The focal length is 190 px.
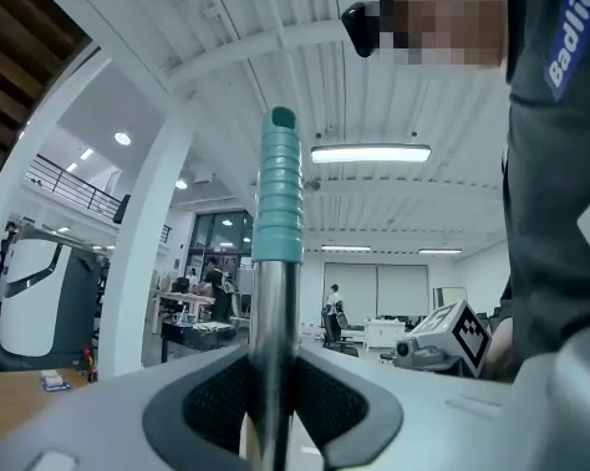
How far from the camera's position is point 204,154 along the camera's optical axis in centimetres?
184.0

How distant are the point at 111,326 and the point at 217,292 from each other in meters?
2.050

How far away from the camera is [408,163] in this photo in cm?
217.0

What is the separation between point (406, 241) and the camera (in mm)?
4149

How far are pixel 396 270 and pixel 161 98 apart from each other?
6.666 m

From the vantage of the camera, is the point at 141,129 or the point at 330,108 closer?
the point at 330,108

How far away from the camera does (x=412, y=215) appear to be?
3.381m

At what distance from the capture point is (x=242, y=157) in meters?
2.262

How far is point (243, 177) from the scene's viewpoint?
2518mm

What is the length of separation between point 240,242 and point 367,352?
17.742 feet

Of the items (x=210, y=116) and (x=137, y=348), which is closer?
(x=137, y=348)

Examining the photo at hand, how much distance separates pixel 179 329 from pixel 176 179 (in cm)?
122.1

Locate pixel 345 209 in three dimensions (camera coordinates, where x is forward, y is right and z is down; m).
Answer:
(3.426, 0.917, -0.480)

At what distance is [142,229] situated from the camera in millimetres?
974

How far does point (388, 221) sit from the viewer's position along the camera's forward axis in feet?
12.223

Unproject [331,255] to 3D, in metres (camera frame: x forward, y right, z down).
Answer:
(6.256, 1.232, 0.651)

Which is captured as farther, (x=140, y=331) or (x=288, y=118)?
(x=140, y=331)

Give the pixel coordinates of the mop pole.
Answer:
(278, 218)
